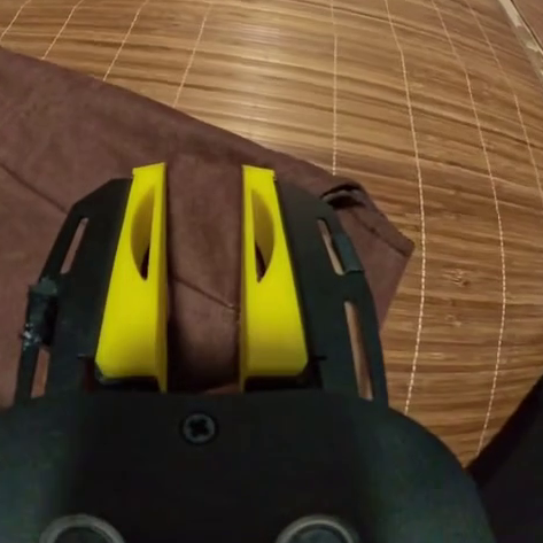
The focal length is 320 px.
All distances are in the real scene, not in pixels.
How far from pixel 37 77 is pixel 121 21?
4.43 inches

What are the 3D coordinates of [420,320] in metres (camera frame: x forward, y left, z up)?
(0.221, -0.105, -0.038)

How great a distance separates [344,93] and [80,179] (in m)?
0.228

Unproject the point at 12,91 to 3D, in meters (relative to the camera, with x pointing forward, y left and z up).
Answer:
(0.180, 0.219, 0.142)

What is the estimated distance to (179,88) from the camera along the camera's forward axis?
22.5 cm

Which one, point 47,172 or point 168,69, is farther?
point 168,69

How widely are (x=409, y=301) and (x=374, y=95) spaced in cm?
17.7

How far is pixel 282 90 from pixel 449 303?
21.5 centimetres

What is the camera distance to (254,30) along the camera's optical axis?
0.822 feet

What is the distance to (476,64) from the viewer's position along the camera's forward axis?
0.292m

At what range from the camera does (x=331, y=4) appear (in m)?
0.277

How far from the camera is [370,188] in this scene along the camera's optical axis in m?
0.233

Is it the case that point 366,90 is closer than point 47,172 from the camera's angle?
No

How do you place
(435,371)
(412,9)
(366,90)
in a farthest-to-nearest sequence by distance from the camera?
(412,9) → (366,90) → (435,371)

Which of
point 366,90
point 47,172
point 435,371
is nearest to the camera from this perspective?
point 47,172

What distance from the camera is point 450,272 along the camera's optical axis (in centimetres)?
23.1

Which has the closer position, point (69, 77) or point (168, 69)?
point (69, 77)

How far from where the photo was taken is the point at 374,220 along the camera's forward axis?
20.3 centimetres

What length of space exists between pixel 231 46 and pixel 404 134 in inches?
6.96

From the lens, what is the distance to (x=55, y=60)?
208 mm

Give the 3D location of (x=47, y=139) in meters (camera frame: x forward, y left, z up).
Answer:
(0.180, 0.162, 0.089)

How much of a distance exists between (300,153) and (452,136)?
0.156 meters

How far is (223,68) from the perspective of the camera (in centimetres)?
23.6
